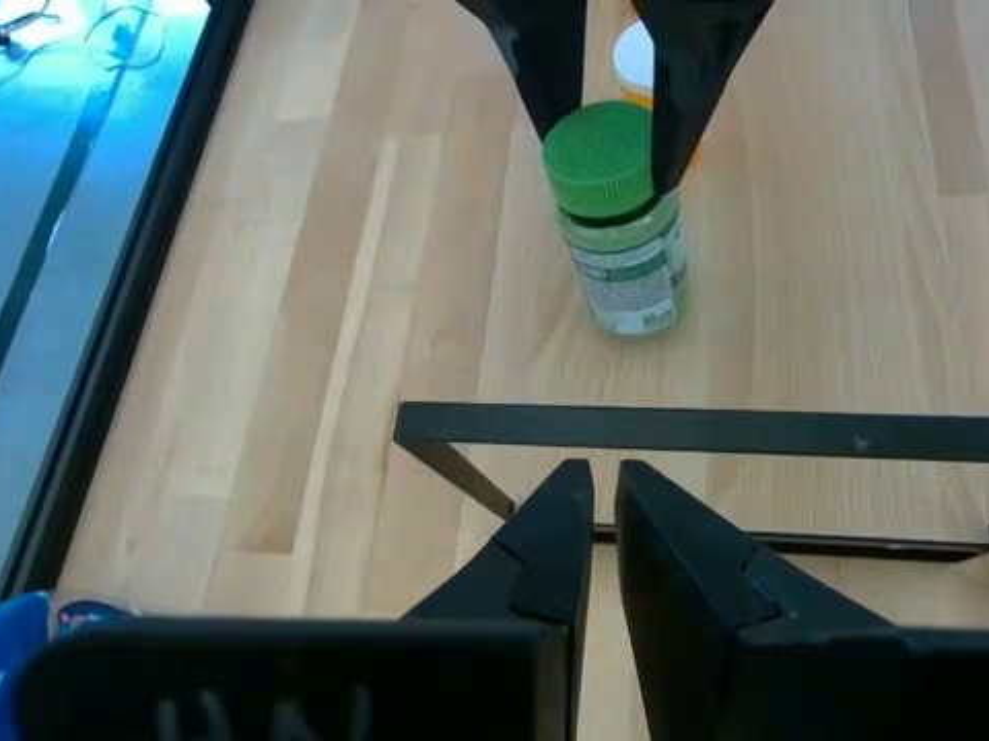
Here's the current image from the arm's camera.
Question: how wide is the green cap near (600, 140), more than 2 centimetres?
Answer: Yes.

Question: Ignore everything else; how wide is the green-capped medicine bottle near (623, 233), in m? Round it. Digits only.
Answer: 0.04

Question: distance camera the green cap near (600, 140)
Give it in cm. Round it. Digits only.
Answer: 24

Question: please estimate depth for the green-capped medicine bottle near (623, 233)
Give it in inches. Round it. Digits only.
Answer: 10

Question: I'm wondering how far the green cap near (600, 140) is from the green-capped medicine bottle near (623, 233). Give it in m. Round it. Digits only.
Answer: 0.03

